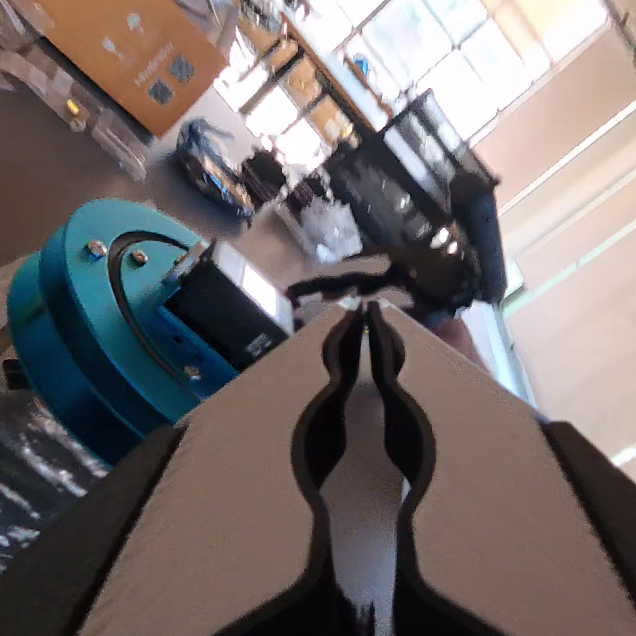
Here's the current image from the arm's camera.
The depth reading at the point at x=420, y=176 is 2385 mm.
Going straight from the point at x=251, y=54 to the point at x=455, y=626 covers 5422 mm.
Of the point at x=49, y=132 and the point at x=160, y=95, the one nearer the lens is the point at x=49, y=132.
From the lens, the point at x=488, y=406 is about 96 mm away.
